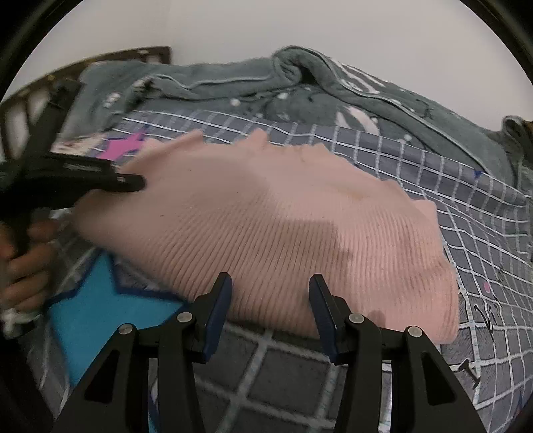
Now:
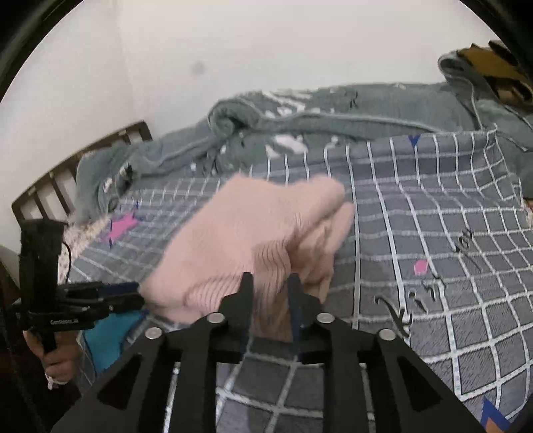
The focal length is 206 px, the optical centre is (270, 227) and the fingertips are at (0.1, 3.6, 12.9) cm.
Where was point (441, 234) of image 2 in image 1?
[490, 263]
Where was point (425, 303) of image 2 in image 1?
[495, 317]
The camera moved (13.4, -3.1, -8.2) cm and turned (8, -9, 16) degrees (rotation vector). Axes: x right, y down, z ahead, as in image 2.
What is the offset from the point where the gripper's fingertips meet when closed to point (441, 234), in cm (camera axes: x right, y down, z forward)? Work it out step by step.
Same point in image 1: (490, 263)
Lens distortion: too large to triangulate
Depth by eye ≈ 19.0 cm
Right of the camera ≈ 21.2 cm
Down from the camera ≈ 0.9 cm
From the fingertips = (right, down, depth) - fingertips = (21.2, 0.9, 19.0) - (0.1, 3.6, 12.9) = (21.1, -2.7, 6.1) cm
Would the fingertips close on that exact spot? no
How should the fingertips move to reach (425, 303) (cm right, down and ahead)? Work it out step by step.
Same point in image 1: (495, 317)
Lens distortion: too large to triangulate
Depth by eye ≈ 12.9 cm
Right of the camera ≈ 13.1 cm
Down from the camera ≈ 6.5 cm
From the fingertips = (right, down, depth) - fingertips = (13.1, 6.5, 12.9) - (0.1, 3.6, 12.9) = (13.0, 2.9, 0.0) cm
Would the fingertips close on that exact spot? no
